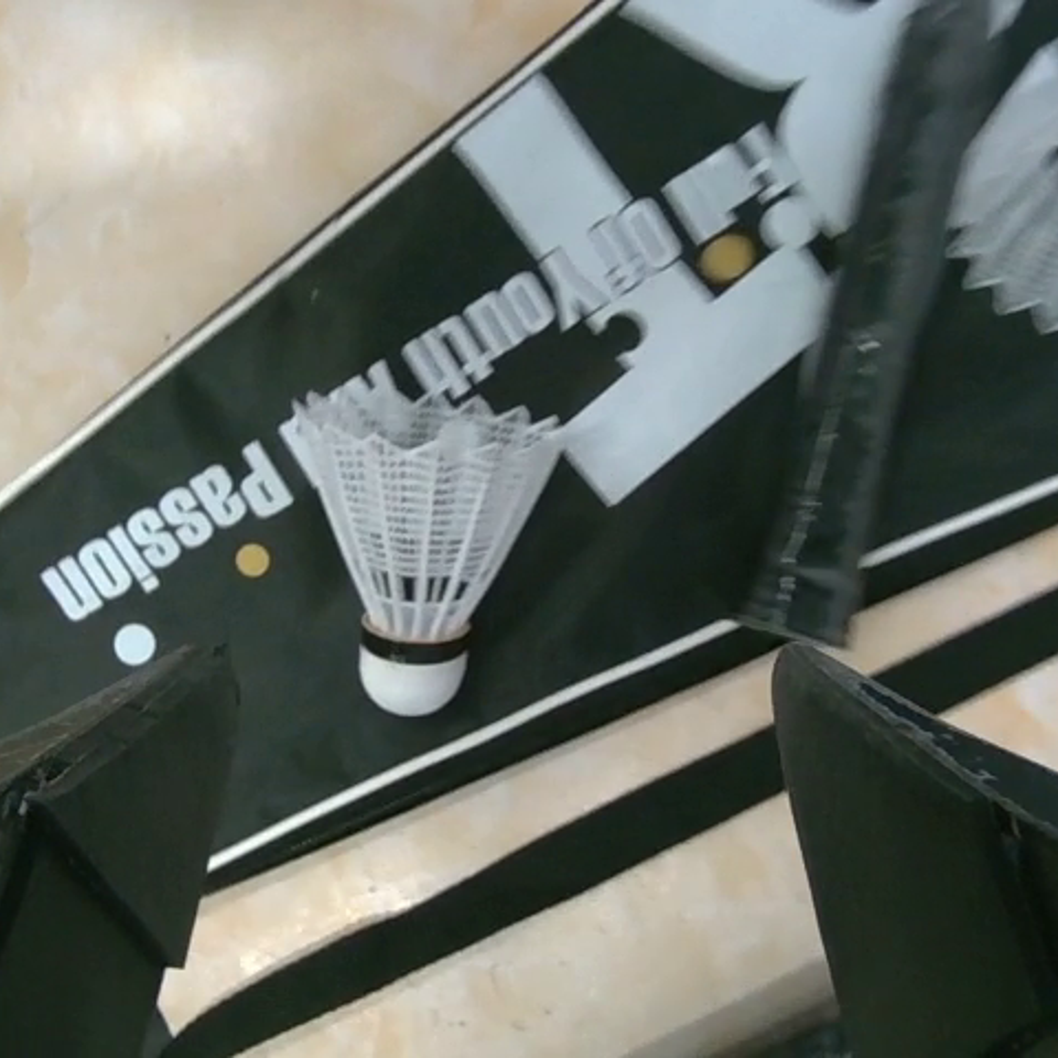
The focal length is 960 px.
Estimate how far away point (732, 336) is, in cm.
25.4
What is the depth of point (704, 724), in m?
0.269
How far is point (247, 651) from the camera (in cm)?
25.2
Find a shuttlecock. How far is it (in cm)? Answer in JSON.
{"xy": [415, 530], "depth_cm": 21.4}
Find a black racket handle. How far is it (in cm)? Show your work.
Pixel: (878, 331)
Opposite edges: (833, 304), (923, 328)
Size in the image = √((923 - 833)² + (328 - 304)²) = 93 px
Physical size ≈ 2.3 cm
Distance = focal length × physical size / size in the image = 960 × 2.3 / 93 = 23.7 cm
